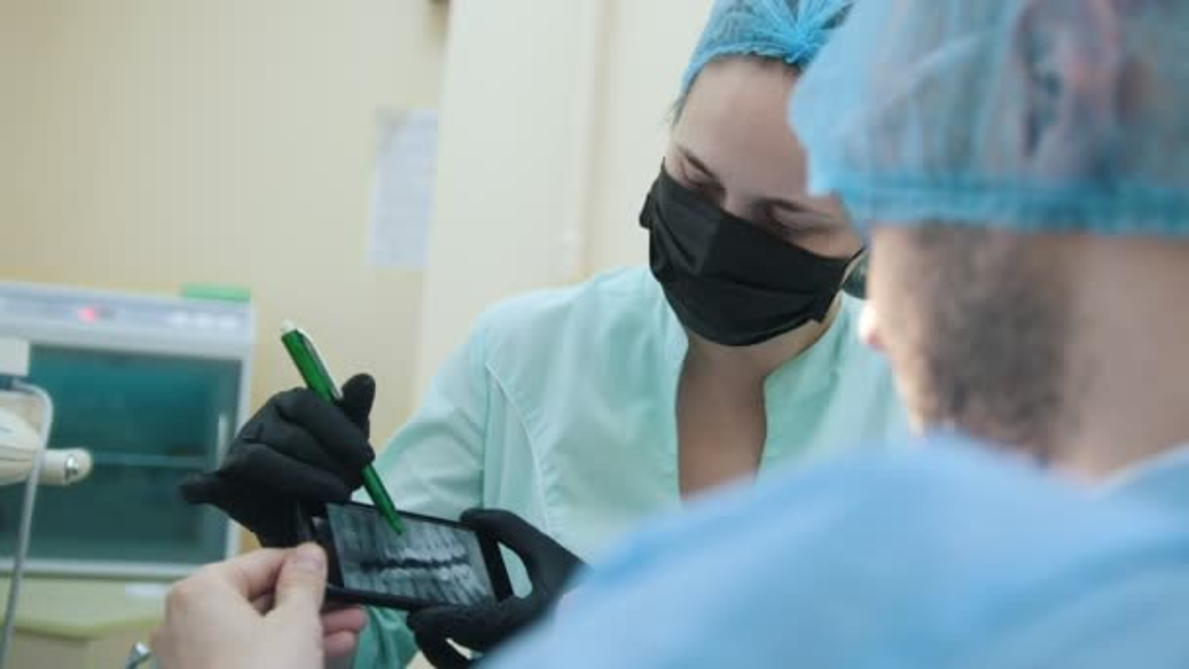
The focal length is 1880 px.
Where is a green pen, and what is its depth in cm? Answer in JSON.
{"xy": [335, 396], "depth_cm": 112.0}
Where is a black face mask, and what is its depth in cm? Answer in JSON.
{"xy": [732, 270], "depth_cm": 118.7}
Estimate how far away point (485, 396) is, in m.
1.28
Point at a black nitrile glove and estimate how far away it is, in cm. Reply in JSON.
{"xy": [290, 460], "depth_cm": 108.6}
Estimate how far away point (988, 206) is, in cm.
73.7
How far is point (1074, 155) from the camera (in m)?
0.72
